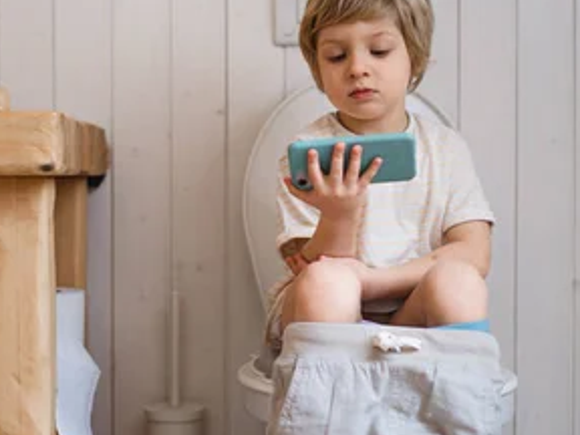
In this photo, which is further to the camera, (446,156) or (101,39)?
(101,39)

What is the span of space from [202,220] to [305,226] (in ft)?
1.42

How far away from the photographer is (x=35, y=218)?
1.22 metres

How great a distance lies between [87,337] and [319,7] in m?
0.76

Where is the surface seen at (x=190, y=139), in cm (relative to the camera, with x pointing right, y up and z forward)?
(-18, 14, 168)

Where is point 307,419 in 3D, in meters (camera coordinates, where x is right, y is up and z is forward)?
(0.02, -0.23, 1.07)

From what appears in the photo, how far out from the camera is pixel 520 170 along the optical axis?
5.62 feet

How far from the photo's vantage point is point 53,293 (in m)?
1.28

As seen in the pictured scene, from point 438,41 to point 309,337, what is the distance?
2.61 feet

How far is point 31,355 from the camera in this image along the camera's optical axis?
1.23 m

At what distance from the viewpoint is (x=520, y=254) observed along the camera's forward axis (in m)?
1.72

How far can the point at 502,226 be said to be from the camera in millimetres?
1713

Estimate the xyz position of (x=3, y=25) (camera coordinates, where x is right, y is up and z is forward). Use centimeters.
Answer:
(-52, 35, 167)

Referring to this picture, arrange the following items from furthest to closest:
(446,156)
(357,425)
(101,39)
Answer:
(101,39)
(446,156)
(357,425)

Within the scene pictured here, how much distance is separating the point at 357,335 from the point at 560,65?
84 cm

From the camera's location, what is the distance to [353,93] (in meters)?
1.28

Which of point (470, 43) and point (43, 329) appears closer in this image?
point (43, 329)

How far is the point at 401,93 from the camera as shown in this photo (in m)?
1.32

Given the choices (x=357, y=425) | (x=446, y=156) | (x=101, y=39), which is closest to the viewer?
(x=357, y=425)

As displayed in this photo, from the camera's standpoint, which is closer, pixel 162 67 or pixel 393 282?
pixel 393 282

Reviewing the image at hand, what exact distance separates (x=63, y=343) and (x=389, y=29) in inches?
26.4

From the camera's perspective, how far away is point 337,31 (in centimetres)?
128

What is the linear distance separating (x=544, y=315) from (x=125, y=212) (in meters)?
0.77
